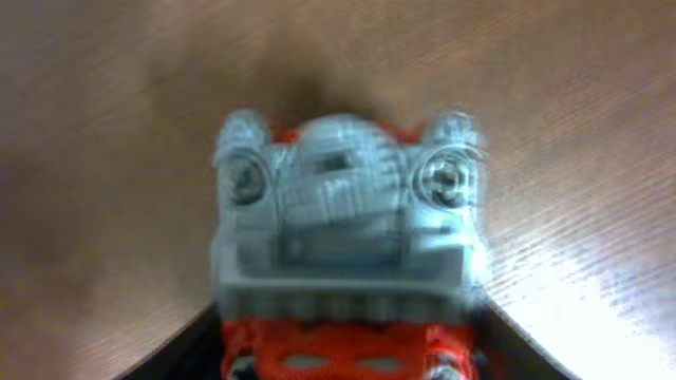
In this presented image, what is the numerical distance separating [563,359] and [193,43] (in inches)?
7.19

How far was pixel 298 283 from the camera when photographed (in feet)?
0.225

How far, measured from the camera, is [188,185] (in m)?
0.126

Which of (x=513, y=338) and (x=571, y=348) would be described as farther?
(x=571, y=348)

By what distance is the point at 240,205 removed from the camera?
0.070 m

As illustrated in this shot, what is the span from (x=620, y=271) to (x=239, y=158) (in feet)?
0.478

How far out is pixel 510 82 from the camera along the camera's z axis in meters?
0.122

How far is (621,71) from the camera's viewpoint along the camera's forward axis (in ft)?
0.400

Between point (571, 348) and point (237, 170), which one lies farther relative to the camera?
point (571, 348)

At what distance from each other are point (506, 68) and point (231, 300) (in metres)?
0.118

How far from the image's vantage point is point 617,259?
0.128 metres

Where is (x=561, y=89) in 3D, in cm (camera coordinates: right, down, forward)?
(8.2, -3.6, 12.3)

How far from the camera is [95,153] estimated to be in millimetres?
125

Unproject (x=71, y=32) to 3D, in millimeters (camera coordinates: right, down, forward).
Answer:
(-94, -56, 121)

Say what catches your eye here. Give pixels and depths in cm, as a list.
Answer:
- red-and-grey toy (349, 232): 7.0 cm

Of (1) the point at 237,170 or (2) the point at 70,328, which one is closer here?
(1) the point at 237,170

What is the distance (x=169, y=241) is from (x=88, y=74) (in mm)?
67

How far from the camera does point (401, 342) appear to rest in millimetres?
68
